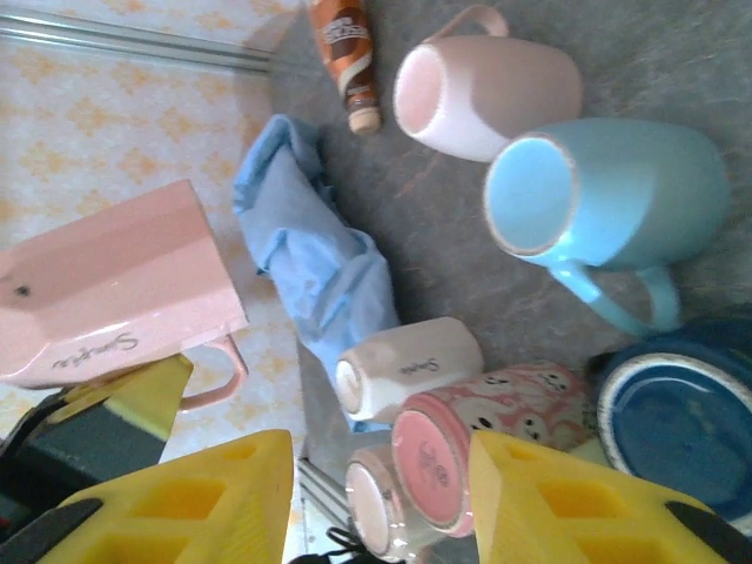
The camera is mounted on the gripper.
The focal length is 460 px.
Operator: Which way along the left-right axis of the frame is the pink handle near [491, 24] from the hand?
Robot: right
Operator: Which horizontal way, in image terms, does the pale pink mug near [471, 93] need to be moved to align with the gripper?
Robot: left
